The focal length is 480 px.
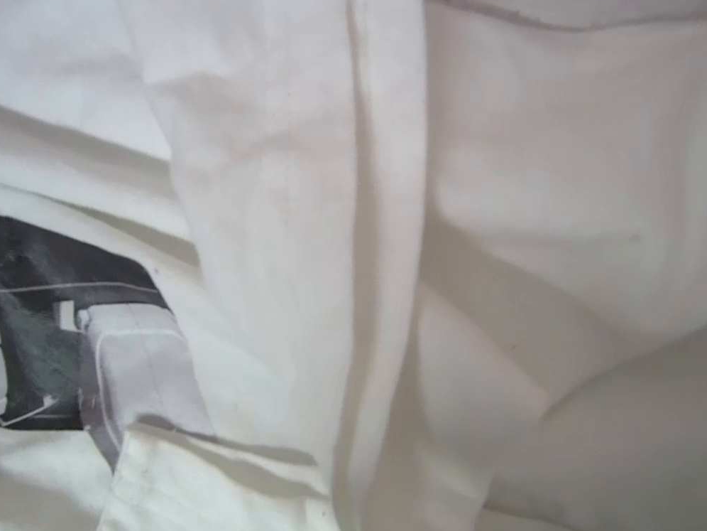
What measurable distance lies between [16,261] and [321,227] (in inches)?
3.77

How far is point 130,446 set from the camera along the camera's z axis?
134 millimetres

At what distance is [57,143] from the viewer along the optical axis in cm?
14.6

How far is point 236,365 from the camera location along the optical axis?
13.5 cm

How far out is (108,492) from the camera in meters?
0.14

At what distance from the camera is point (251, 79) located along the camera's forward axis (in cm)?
11.7

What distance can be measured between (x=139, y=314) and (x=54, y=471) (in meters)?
0.05

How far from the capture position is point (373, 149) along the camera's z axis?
111mm

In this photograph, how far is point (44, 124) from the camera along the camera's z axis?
5.80 inches

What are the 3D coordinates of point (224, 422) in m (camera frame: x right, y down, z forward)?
(-0.038, 0.044, 0.136)

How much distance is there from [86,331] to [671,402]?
0.532 ft

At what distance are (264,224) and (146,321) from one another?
2.22 inches

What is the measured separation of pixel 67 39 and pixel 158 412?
0.11 m

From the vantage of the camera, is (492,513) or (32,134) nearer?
(492,513)

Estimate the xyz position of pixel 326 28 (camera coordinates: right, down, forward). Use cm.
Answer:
(-0.7, -4.9, 11.5)

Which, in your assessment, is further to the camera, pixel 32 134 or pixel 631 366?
pixel 32 134

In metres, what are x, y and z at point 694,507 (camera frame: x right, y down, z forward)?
(0.086, 0.057, 0.118)

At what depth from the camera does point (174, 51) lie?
4.71 inches

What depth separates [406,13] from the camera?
113 mm

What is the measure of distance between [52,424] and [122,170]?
7.5 cm

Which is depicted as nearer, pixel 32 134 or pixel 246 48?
pixel 246 48
